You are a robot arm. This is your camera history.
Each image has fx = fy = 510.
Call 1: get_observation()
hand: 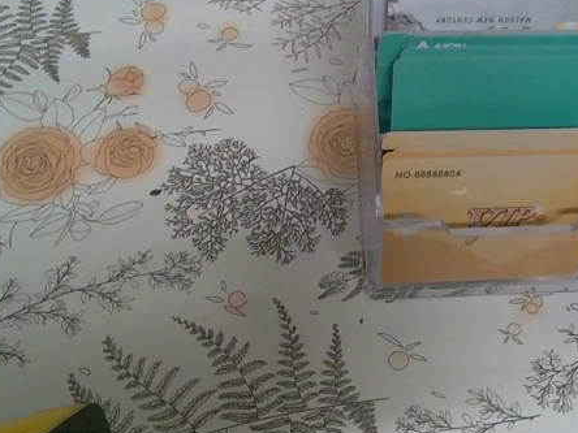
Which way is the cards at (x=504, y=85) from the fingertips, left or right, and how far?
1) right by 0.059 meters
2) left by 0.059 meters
1)
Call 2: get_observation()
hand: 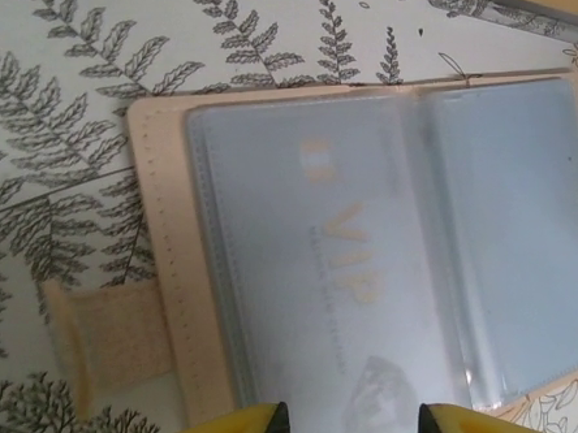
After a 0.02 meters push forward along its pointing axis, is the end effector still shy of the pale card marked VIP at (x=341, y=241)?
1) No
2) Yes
2)
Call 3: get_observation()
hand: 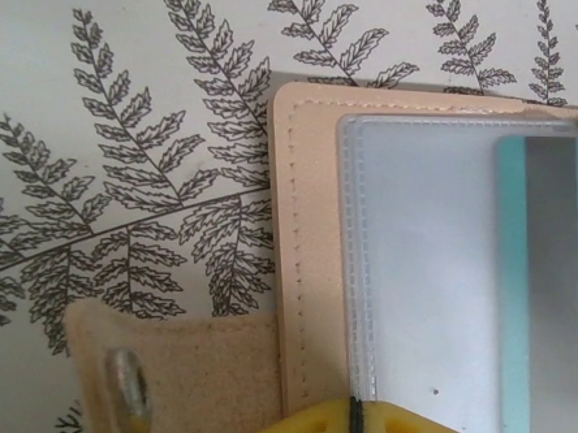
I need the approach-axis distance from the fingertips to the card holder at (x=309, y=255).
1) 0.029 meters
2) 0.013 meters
2)
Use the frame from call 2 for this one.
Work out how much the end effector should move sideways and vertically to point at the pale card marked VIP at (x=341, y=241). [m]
left by 0.003 meters / up by 0.014 meters
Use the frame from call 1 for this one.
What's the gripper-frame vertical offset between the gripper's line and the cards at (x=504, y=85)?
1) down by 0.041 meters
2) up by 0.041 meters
2)
